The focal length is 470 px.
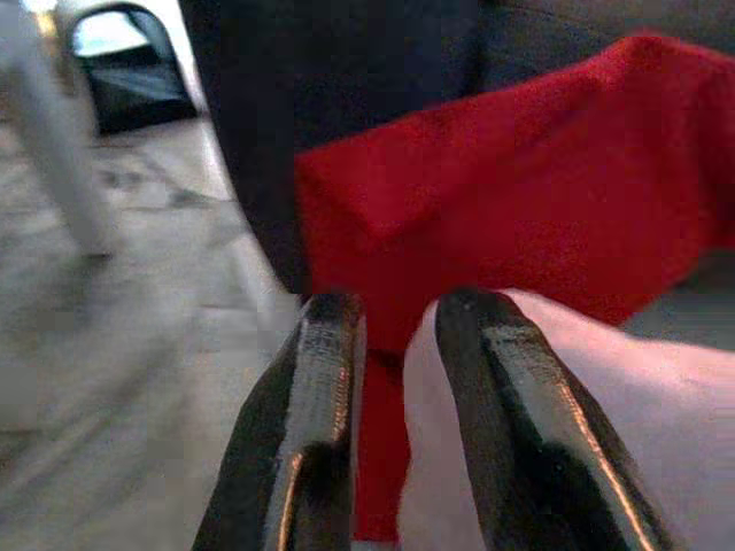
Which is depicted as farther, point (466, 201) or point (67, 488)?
point (67, 488)

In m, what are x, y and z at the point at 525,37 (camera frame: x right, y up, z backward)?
(0.124, 0.192, -0.363)

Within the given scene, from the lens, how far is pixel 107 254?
0.775 m

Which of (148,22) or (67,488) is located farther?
(148,22)

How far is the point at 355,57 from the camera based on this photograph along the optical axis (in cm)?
36.7

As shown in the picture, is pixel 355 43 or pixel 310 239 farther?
pixel 310 239

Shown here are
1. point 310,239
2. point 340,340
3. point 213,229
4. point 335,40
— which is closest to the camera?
point 340,340

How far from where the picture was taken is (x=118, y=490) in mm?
509

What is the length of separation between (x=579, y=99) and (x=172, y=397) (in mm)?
553

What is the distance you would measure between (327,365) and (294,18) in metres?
0.350

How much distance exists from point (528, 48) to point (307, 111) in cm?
18.9

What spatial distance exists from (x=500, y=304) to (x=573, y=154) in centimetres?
27.0

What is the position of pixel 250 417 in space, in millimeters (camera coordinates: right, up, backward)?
(-16, -19, -62)

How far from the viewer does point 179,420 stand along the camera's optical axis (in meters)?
0.565

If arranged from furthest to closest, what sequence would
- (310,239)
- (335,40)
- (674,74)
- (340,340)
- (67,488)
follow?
(67,488)
(310,239)
(335,40)
(674,74)
(340,340)

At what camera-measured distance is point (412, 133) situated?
0.325 metres

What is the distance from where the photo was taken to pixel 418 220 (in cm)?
32.4

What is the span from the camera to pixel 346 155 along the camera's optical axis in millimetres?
343

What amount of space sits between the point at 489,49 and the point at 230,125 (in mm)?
230

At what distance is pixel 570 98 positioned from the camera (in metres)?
0.286

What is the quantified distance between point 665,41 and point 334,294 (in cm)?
30.8

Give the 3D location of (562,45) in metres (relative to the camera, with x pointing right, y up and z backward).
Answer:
(0.155, 0.187, -0.367)

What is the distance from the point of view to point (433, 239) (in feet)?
1.140
